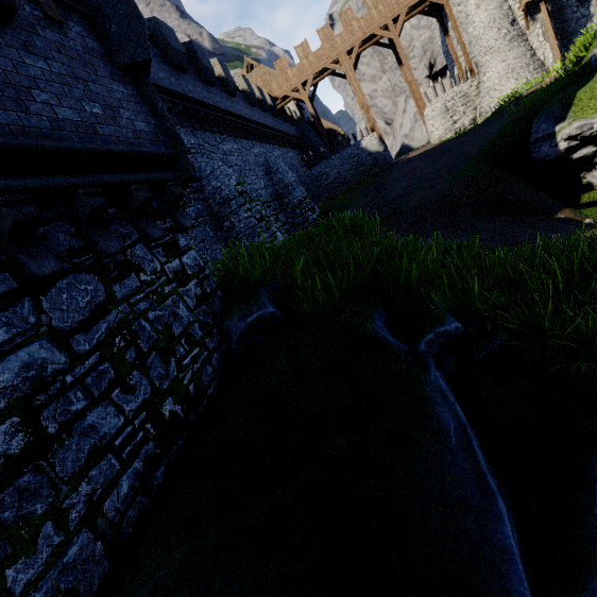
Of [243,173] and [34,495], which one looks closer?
[34,495]

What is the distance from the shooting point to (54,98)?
4.07 metres

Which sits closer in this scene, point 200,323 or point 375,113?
point 200,323

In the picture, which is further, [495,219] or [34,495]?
[495,219]

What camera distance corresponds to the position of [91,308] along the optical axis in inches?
157

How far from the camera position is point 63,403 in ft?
10.9

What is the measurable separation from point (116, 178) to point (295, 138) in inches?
1352

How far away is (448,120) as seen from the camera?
88.1 feet

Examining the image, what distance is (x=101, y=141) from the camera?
4527mm

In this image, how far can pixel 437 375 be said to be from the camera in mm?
4198

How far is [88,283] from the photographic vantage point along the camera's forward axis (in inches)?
161

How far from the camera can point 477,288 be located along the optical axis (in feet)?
18.4

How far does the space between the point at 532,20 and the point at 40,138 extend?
30.2 m

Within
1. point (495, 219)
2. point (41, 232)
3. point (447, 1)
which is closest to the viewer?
point (41, 232)

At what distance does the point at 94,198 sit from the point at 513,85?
1109 inches

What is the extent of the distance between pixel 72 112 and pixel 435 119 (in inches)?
1145

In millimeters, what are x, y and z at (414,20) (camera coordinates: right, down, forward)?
(15994, -38424, 47003)

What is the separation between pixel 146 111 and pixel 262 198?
14273 millimetres

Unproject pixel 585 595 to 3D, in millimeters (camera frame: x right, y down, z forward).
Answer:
(2395, 2478, 2979)

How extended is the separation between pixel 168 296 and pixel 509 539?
4851 millimetres

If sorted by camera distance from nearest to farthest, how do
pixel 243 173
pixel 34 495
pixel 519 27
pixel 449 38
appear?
pixel 34 495, pixel 243 173, pixel 519 27, pixel 449 38

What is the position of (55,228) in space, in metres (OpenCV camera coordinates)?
(-2.92, -0.84, 3.95)

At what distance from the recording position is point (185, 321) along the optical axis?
213 inches
